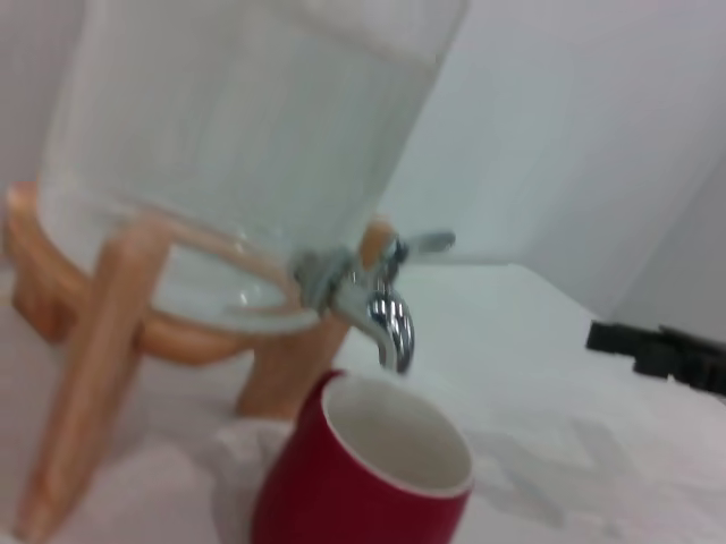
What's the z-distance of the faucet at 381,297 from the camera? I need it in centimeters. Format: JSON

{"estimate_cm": 29.1}

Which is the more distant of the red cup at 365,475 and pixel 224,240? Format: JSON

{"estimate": "pixel 224,240"}

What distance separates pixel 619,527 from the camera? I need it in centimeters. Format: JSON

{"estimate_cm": 48.5}

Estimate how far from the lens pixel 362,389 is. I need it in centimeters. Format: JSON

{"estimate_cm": 33.2}

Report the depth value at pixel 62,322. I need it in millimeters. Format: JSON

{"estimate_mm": 386}

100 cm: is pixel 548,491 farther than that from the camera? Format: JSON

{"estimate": false}

